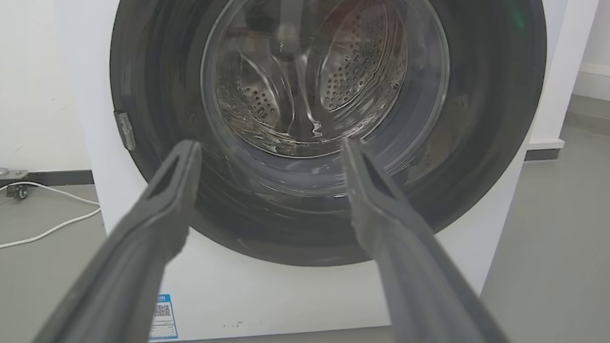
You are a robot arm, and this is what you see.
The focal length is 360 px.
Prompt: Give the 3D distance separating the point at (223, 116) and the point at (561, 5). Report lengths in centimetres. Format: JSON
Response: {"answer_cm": 44.4}

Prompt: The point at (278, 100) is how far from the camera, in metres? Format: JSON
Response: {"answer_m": 0.497}

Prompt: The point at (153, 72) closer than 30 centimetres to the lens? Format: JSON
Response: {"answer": false}

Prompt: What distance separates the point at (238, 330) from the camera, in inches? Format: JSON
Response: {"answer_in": 25.8}

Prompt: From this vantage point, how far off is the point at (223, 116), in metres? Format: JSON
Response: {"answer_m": 0.469}

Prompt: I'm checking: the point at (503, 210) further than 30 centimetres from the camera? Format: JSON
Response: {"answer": true}

